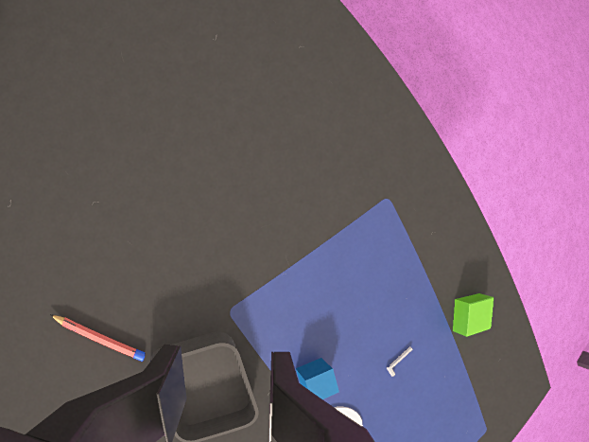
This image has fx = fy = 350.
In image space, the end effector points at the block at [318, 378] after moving down.
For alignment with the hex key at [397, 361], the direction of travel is right.
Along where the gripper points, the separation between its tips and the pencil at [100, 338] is 21.3 centimetres.
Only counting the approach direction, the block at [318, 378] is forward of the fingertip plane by 24.4 centimetres.
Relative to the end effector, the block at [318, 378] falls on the right.
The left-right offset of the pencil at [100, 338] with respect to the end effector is 17.8 centimetres to the left.
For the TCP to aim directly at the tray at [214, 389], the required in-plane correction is 5.8 centimetres to the left and 20.5 centimetres down.
